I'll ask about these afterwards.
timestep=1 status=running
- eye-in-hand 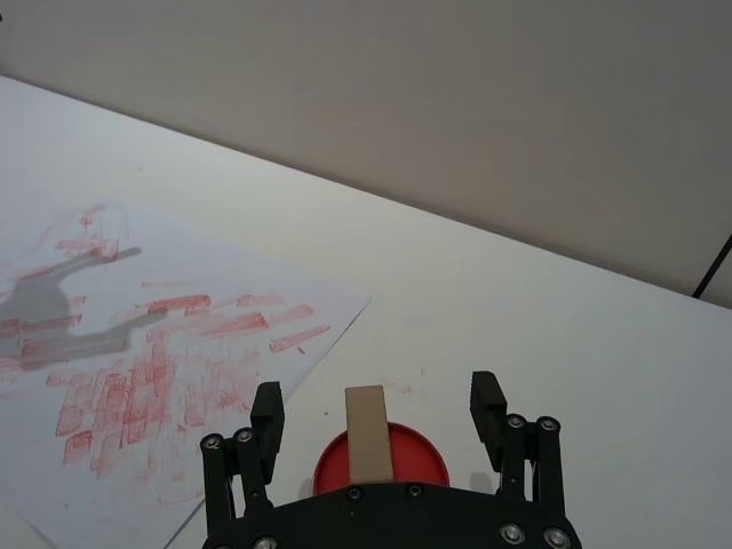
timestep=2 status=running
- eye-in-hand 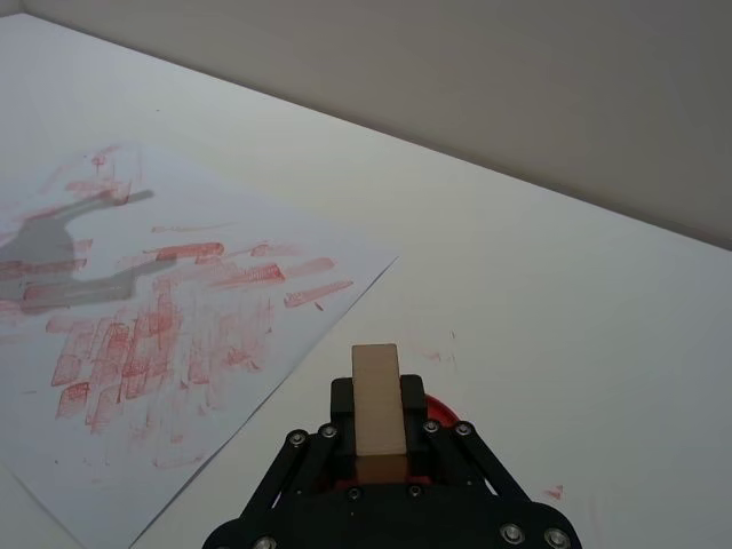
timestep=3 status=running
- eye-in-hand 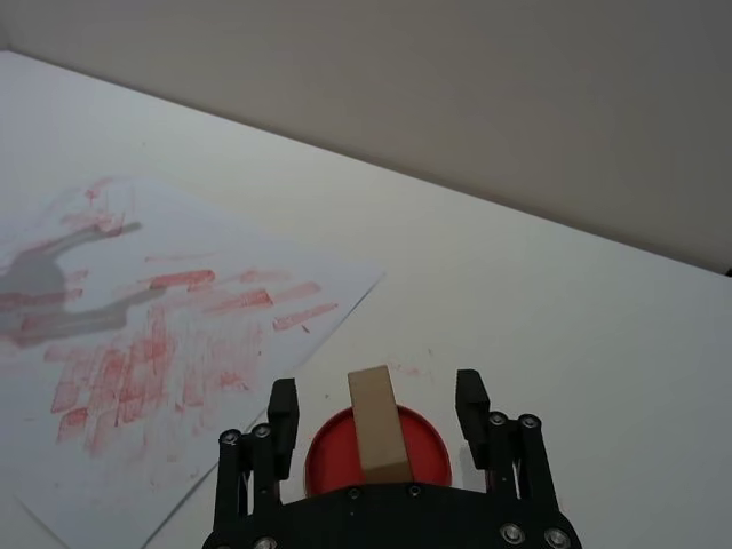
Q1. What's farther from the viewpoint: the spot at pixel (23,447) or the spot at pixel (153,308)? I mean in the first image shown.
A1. spot at pixel (153,308)

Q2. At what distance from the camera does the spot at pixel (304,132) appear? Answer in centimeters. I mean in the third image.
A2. 46.2

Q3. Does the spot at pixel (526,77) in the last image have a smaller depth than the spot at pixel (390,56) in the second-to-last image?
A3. Yes

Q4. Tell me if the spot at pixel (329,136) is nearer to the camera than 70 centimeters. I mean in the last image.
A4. Yes

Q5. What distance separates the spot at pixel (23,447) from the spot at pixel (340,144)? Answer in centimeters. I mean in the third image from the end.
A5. 33.6

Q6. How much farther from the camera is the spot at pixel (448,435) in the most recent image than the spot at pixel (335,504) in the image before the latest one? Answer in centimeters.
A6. 12.4

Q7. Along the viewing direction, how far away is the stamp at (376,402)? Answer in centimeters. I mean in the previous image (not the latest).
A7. 15.3

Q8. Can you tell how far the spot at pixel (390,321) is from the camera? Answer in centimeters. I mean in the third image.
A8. 28.8

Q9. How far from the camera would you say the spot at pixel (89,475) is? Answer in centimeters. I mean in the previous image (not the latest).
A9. 19.3

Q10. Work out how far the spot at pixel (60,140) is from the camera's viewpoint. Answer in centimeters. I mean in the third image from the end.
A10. 51.7

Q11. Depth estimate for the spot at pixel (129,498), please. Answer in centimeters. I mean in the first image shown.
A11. 21.7

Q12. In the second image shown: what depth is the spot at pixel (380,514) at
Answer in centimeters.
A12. 10.3

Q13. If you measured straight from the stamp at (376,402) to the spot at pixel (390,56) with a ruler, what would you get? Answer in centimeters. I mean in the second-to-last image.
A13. 30.8

